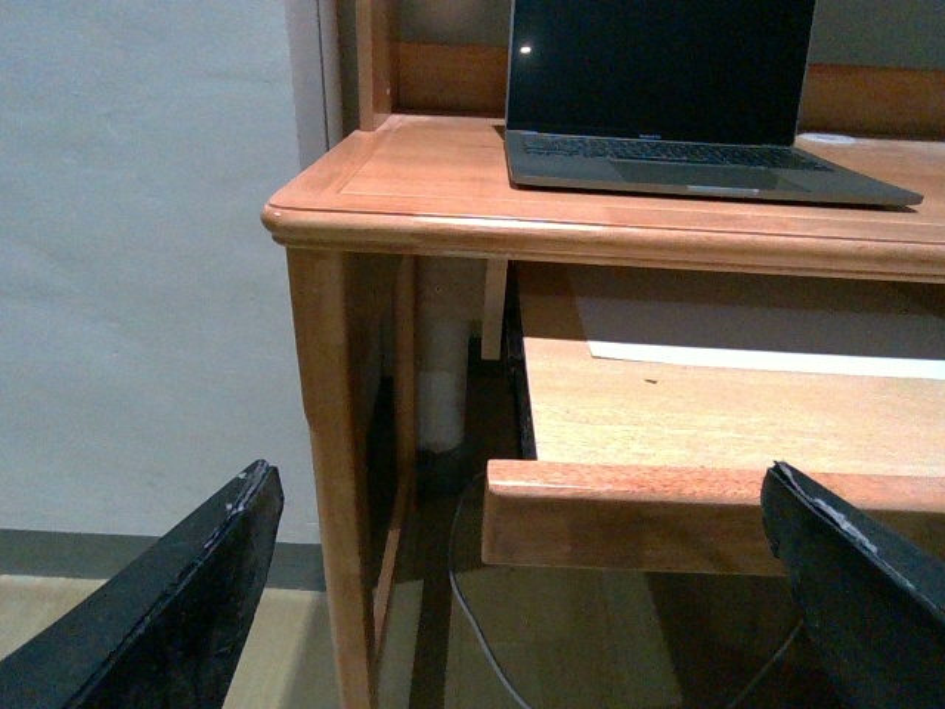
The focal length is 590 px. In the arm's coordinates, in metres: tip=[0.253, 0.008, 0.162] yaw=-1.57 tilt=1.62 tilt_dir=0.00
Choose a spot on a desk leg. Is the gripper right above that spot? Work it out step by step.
Desk leg: pixel (332, 489)
Spot straight below the gripper: below the picture
Error right in the picture ≈ -0.114 m
Error up in the picture ≈ 0.306 m
Picture right, in the arm's axes = (cos(yaw), sin(yaw)) = (cos(-1.57), sin(-1.57)) = (0.001, -1.000)
Picture up, in the arm's axes = (-sin(yaw), cos(yaw)) = (1.000, 0.001)
Move = error right × picture right + error up × picture up = -0.114 × (0.001, -1.000) + 0.306 × (1.000, 0.001) = (0.306, 0.114) m
Target = tip + move = (0.253, 0.008) + (0.306, 0.114) = (0.559, 0.122) m
Distance to move = √(0.306² + 0.114²) = 0.327 m
Lined up (within 0.02 m)? 0.327 ≥ 0.02, so no
